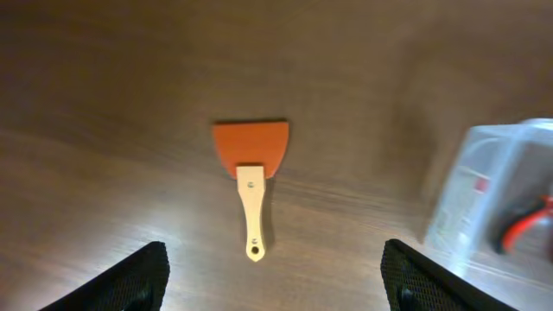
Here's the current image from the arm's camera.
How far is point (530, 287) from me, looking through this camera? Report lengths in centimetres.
Along the camera's viewing axis, point (530, 287) is 33.6 centimeters out.

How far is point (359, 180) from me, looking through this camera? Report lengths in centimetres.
Along the camera's viewing axis, point (359, 180) is 34.8 centimeters out.

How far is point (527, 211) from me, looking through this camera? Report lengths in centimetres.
Along the camera's viewing axis, point (527, 211) is 32.3 centimeters out.

